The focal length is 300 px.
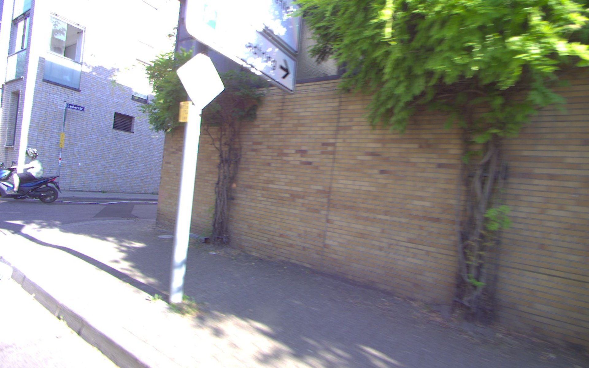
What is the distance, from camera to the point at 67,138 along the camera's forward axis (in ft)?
43.2

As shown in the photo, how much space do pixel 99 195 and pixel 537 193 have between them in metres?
16.0

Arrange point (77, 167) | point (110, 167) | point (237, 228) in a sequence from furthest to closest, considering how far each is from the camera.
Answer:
point (110, 167) → point (77, 167) → point (237, 228)

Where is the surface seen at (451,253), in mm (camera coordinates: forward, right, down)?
(3667, 1881, 713)

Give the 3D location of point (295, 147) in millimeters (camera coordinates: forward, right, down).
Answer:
(5003, -2, -708)

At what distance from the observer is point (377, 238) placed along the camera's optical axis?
4155mm

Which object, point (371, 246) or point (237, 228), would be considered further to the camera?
point (237, 228)

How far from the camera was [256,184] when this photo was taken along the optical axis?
544cm

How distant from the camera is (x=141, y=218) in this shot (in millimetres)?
9169

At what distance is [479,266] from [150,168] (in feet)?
54.1

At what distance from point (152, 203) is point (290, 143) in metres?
11.0

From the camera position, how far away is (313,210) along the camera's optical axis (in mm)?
4748

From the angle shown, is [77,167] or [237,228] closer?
[237,228]

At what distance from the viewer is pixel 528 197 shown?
3.28 m

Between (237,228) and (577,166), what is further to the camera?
(237,228)

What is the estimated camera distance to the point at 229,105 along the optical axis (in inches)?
230

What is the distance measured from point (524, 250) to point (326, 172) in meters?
2.60

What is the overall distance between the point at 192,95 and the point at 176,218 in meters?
4.21

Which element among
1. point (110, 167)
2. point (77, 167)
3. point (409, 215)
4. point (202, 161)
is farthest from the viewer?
point (110, 167)

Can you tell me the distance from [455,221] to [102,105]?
1578cm

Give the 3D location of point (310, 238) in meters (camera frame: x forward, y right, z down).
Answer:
(4.74, 0.23, 0.69)

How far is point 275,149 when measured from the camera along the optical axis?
207 inches

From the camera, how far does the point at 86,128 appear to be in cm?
1369
